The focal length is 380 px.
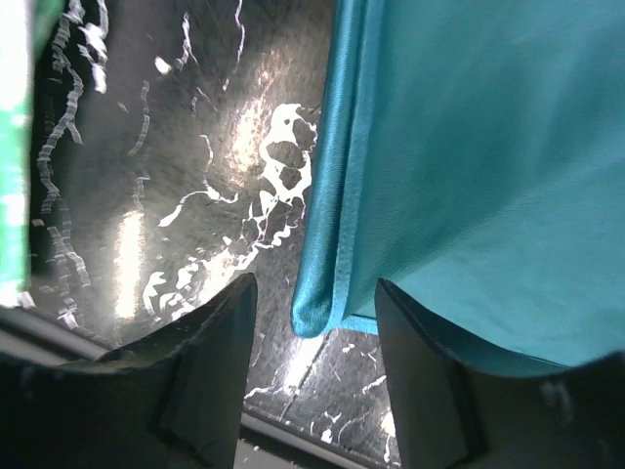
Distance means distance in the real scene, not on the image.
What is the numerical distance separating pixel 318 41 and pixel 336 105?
0.089 feet

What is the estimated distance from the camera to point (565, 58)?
0.403ft

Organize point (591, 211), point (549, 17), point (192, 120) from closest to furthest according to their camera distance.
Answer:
point (549, 17)
point (591, 211)
point (192, 120)

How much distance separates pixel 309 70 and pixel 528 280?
5.00 inches

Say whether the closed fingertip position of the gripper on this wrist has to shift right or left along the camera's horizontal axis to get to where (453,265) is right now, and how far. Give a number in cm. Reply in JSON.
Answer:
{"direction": "right", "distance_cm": 6.2}

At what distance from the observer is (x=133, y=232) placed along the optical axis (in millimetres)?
207

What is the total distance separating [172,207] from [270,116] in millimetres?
73

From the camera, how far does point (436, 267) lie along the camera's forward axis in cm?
17.1

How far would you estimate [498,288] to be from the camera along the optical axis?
0.557ft

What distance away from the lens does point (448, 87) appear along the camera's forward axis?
0.135 meters

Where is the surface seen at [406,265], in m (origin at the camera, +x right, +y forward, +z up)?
(0.041, 0.173, -0.012)

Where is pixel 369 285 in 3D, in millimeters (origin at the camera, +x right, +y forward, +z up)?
(25, 180, -22)

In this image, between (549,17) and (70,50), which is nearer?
(549,17)

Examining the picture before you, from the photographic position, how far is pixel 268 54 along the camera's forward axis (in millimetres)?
145

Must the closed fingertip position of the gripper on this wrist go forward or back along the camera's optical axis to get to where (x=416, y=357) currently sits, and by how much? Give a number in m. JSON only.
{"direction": "back", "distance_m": 0.063}

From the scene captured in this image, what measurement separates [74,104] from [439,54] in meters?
0.161

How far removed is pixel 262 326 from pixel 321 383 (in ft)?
0.170

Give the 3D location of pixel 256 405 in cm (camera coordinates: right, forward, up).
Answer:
(-4.1, 25.9, -11.4)

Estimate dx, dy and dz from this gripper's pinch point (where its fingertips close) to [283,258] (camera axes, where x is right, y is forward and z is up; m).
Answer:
(-0.015, 0.042, 0.010)

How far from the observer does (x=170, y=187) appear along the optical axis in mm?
186

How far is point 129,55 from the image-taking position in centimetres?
15.8

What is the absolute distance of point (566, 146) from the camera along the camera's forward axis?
0.443 ft

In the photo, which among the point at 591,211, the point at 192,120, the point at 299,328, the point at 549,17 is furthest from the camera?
the point at 299,328

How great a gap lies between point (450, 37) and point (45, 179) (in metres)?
0.208

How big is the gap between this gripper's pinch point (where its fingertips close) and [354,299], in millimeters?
42

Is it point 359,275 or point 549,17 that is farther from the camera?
point 359,275
